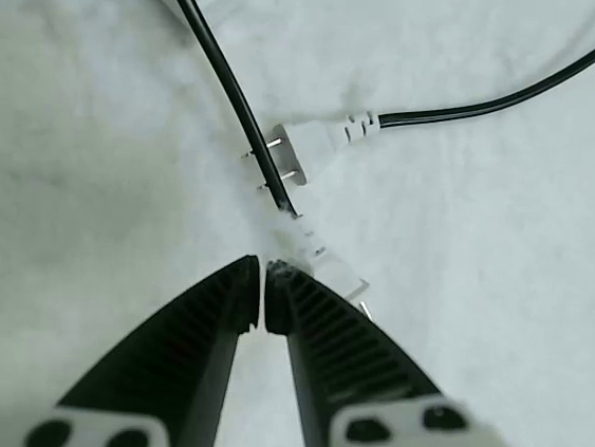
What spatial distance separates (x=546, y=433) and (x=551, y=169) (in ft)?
0.332

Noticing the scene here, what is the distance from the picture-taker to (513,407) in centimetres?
18.9

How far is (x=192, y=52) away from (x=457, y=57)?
10.0cm

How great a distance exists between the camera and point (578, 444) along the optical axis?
19.2 cm

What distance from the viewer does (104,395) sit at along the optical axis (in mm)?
83

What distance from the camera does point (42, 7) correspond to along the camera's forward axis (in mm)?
164

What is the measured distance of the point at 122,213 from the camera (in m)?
0.169

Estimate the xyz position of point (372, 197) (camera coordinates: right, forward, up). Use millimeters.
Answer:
(28, 181, 10)

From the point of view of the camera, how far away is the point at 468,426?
0.253 feet

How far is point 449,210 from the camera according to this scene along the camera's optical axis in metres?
0.185

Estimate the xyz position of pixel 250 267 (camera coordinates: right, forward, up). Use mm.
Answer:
(-13, 130, -12)

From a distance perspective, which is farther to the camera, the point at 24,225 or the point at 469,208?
the point at 469,208

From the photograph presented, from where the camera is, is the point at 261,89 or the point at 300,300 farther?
the point at 261,89

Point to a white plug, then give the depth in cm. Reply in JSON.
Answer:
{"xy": [334, 269], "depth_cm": 17.9}

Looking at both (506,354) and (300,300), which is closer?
(300,300)

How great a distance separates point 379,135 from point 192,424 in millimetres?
129

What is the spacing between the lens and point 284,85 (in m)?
0.176

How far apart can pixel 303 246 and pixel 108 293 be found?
7.2 centimetres
